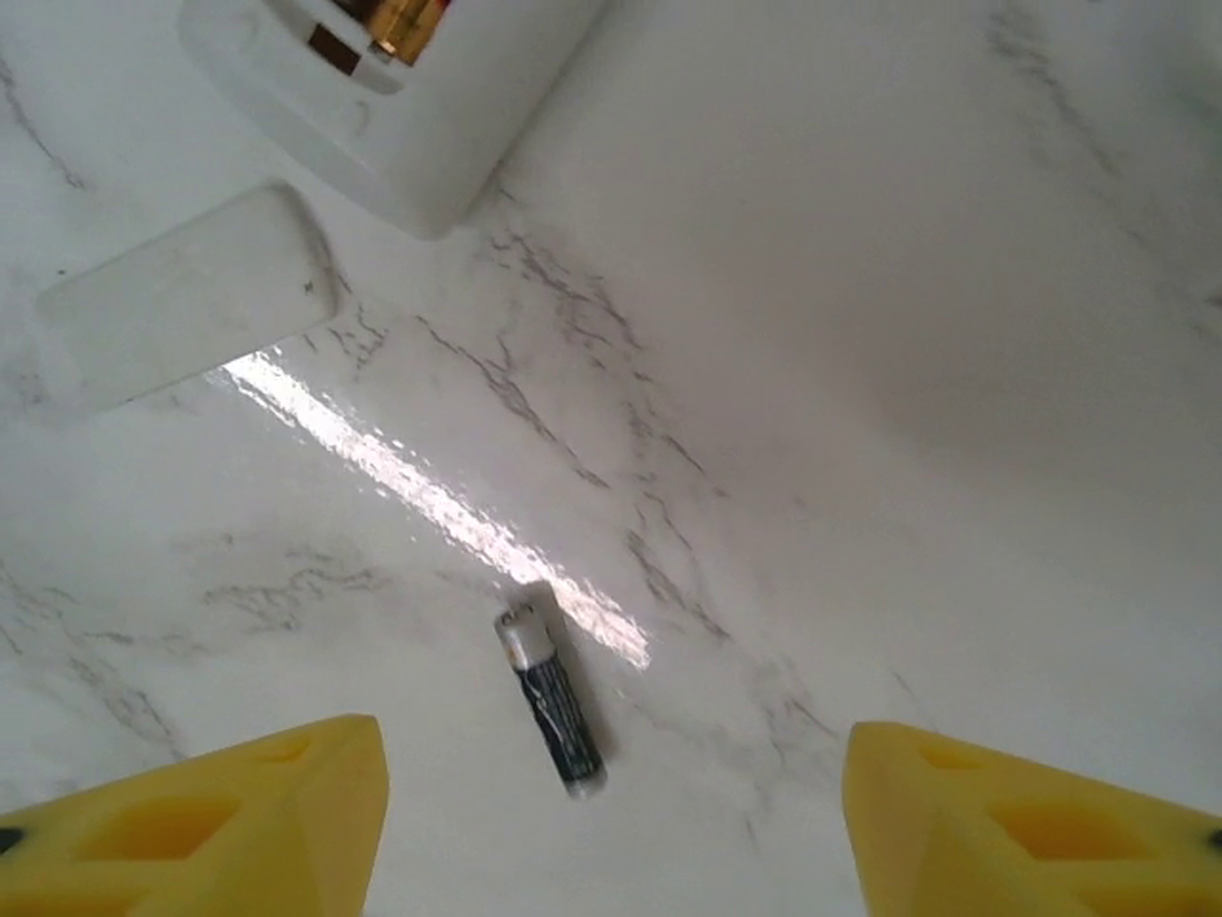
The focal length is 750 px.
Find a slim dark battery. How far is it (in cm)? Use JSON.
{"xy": [552, 698], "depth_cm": 15.1}
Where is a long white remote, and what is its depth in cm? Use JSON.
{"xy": [411, 117], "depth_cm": 10.8}
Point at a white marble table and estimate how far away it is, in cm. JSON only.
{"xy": [917, 383], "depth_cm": 13.1}
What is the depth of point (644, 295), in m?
0.132
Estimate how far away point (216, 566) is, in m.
0.160
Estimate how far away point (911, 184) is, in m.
0.121
